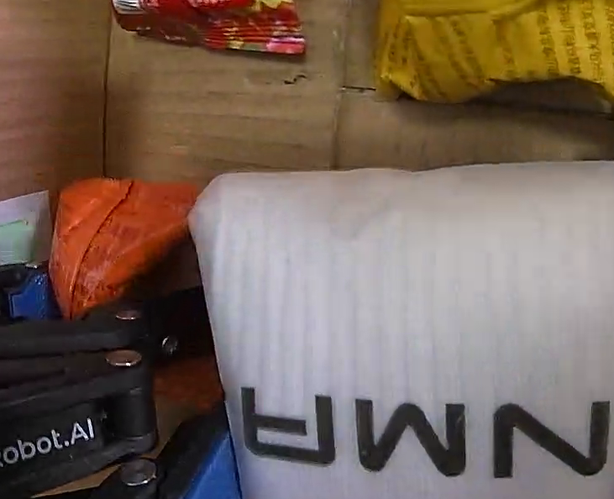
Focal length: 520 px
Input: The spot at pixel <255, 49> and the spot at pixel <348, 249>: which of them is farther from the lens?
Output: It's the spot at pixel <255, 49>.
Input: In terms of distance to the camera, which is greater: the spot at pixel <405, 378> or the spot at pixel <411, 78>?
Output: It would be the spot at pixel <411, 78>.
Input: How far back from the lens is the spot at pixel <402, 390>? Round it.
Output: It's roughly 0.08 m from the lens.
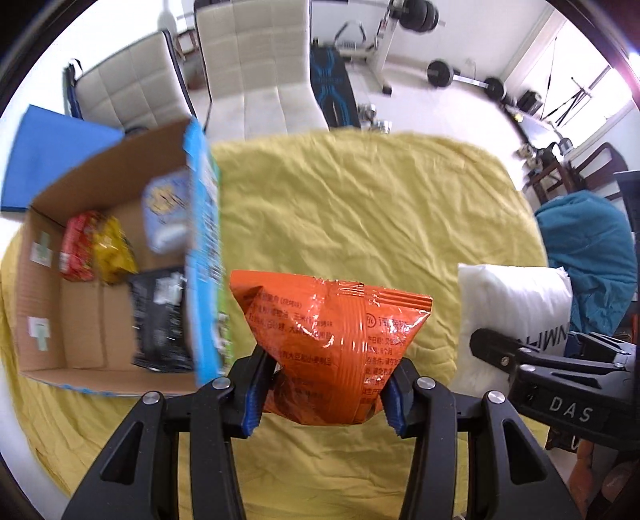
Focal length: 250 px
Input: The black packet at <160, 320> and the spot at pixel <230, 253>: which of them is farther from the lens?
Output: It's the spot at pixel <230, 253>.
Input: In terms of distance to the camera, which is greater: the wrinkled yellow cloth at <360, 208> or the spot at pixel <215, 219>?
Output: It would be the wrinkled yellow cloth at <360, 208>.
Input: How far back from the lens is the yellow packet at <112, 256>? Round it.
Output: It's roughly 0.22 m from the lens.
